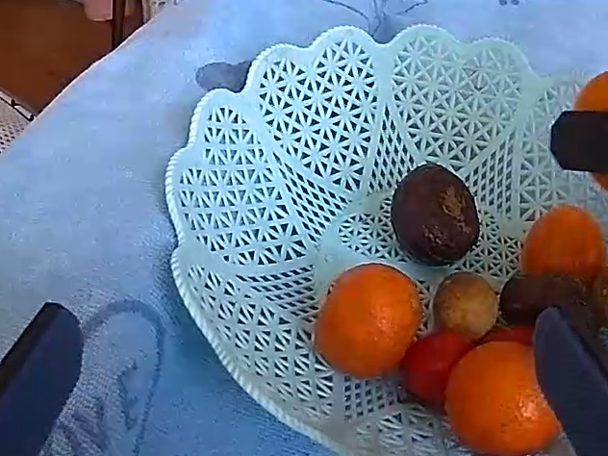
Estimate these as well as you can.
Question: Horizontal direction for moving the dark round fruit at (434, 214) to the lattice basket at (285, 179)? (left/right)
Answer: left

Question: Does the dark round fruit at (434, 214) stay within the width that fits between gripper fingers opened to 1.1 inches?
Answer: no

